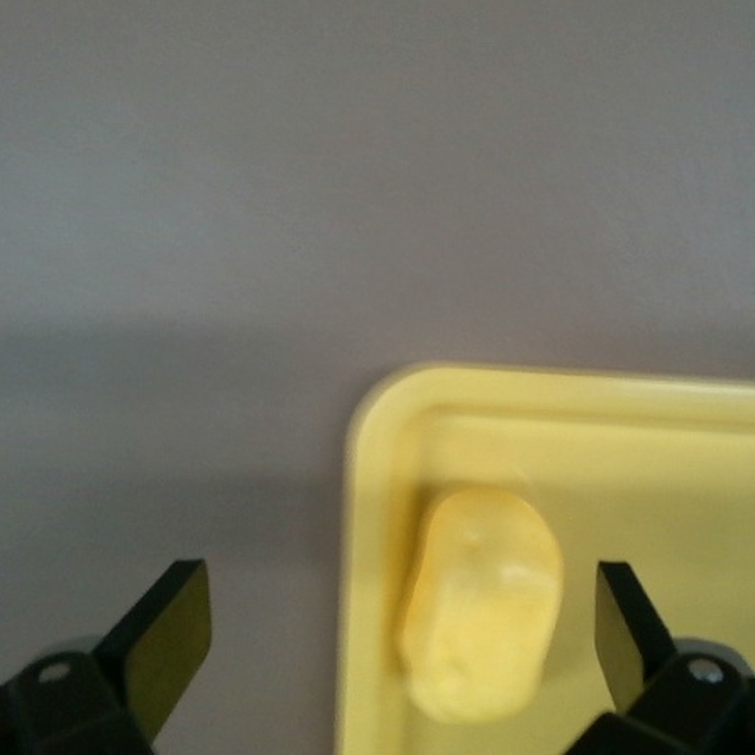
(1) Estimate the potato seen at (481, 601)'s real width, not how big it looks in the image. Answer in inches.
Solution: About 2.4 in across.
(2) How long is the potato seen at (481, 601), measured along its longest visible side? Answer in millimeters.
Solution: About 97 mm.
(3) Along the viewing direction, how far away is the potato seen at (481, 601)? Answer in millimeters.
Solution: Looks like 255 mm.
